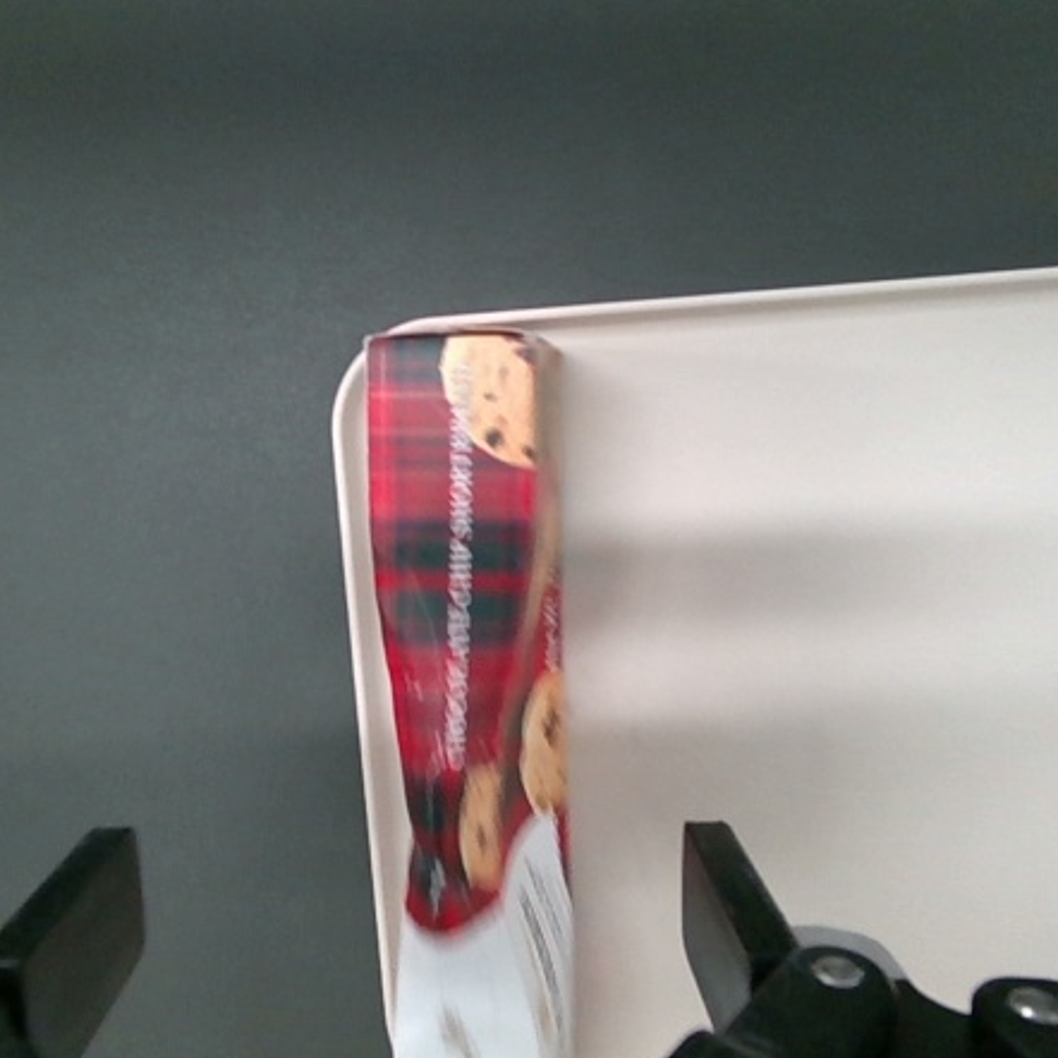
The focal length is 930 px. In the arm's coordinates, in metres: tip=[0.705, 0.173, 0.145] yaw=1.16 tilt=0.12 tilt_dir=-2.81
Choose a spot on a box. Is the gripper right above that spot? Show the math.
Box: at (467, 616)
Spot straight below the gripper: (439, 737)
Gap right in the picture ≈ 0.007 m
Gap up in the picture ≈ 0.028 m
Picture right, in the arm's axes = (cos(yaw), sin(yaw)) = (cos(1.16), sin(1.16)) = (0.399, 0.917)
Picture up, in the arm's axes = (-sin(yaw), cos(yaw)) = (-0.917, 0.399)
Move = gap right × picture right + gap up × picture up = 0.007 × (0.399, 0.917) + 0.028 × (-0.917, 0.399) = (-0.023, 0.018) m
Goal = tip + move = (0.705, 0.173) + (-0.023, 0.018) = (0.682, 0.191) m
Distance to move = √((-0.023)² + 0.018²) = 0.029 m
Lined up (within 0.02 m)? 0.029 ≥ 0.02, so no
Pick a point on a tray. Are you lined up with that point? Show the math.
Tray: at (901, 661)
Spot straight below the gripper: (439, 737)
Gap right in the picture ≈ 0.137 m
Gap up in the picture ≈ -0.001 m
Picture right, in the arm's axes = (cos(yaw), sin(yaw)) = (cos(1.16), sin(1.16)) = (0.399, 0.917)
Picture up, in the arm's axes = (-sin(yaw), cos(yaw)) = (-0.917, 0.399)
Move = gap right × picture right + gap up × picture up = 0.137 × (0.399, 0.917) + (-0.001) × (-0.917, 0.399) = (0.056, 0.125) m
Goal = tip + move = (0.705, 0.173) + (0.056, 0.125) = (0.761, 0.298) m
Distance to move = √(0.056² + 0.125²) = 0.137 m
Lined up (within 0.02 m)? 0.137 ≥ 0.02, so no
